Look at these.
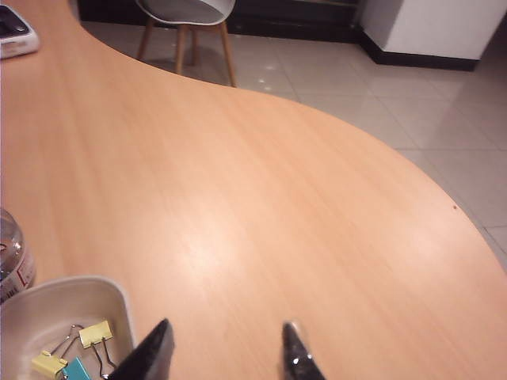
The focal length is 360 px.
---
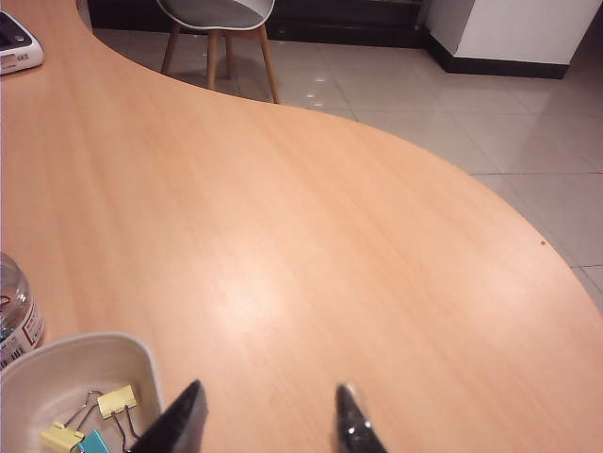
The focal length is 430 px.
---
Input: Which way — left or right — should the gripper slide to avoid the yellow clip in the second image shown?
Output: right
